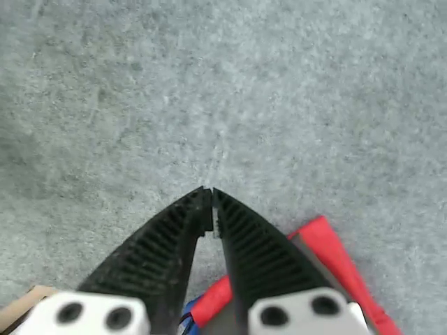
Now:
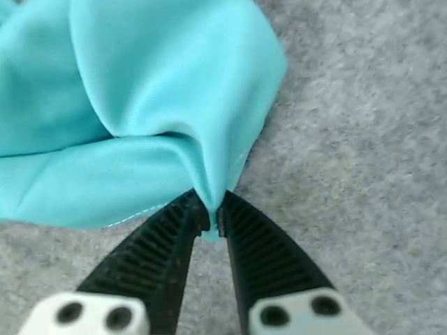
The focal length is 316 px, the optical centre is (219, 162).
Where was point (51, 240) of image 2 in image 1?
[131, 180]
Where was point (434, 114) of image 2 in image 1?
[309, 41]
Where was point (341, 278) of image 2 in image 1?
[304, 156]
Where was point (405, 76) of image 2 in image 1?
[285, 27]
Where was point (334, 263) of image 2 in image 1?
[296, 146]
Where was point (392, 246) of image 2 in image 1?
[325, 125]
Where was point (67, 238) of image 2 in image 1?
[139, 176]
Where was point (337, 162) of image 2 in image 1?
[271, 83]
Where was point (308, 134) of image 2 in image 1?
[248, 72]
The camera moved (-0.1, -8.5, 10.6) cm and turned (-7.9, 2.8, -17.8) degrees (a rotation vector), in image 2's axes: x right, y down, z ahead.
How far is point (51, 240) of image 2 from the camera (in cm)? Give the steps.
Same point in image 1: (131, 180)
Lens distortion: small
Corrected for the turn = (131, 180) rotated by (7.9, -2.8, 17.8) degrees = (119, 106)
Disparity in y = 106 - 240 = -134 px
Pixels from centre = 106 - 162 = -56 px
Depth = (focal length * move down - pixels from centre * move ahead) / disparity = (316 * (-8.5) - (-56) * 10.6) / (-134) = (-2686 - (-593.6)) / (-134) = -2092.4 / (-134) = 15.6 cm
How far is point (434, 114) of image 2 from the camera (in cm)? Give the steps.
Same point in image 1: (309, 41)
Lens distortion: small
Corrected for the turn = (309, 41) rotated by (7.9, -2.8, 17.8) degrees = (338, 24)
Disparity in x = 338 - 434 = -96 px
Pixels from centre = 338 - 219 = 119 px
Depth = (focal length * move right - pixels from centre * move ahead) / disparity = (316 * (-0.1) - 119 * 10.6) / (-96) = (-31.6 - 1261.4) / (-96) = -1293 / (-96) = 13.5 cm
